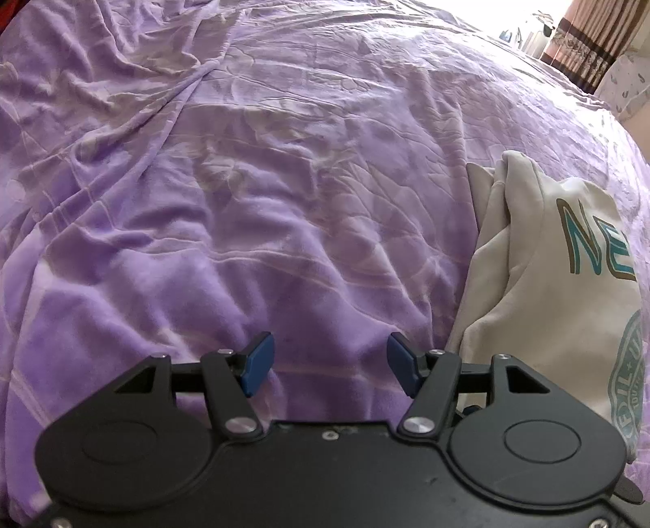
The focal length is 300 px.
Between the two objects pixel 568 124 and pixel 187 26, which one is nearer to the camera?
pixel 187 26

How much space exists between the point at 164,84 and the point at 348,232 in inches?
12.71

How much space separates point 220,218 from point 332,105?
193mm

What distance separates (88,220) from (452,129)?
400 mm

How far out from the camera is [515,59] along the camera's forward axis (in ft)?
2.172

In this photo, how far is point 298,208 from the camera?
0.758ft

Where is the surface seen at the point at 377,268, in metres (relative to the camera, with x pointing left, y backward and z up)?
(-0.034, -0.208, -0.007)

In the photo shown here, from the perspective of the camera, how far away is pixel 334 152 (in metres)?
0.269

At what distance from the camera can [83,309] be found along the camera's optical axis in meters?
0.135

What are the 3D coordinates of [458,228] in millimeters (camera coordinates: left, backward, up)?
(-115, -249, 28)

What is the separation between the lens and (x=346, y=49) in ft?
1.351

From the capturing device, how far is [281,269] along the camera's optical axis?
0.623 ft

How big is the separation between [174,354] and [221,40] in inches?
19.07

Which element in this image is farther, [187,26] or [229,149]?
[187,26]

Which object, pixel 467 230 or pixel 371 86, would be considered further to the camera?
pixel 371 86

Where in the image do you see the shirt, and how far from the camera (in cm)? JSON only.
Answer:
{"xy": [543, 308], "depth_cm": 20.2}

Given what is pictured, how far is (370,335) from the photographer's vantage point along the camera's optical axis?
17.7 cm

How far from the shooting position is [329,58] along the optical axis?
383mm
